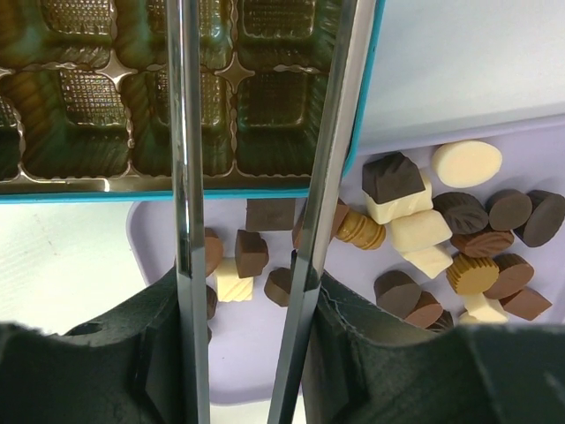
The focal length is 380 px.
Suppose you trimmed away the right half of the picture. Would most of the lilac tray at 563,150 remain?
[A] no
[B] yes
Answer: [A]
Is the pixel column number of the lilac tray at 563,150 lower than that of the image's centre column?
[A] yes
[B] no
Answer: [B]
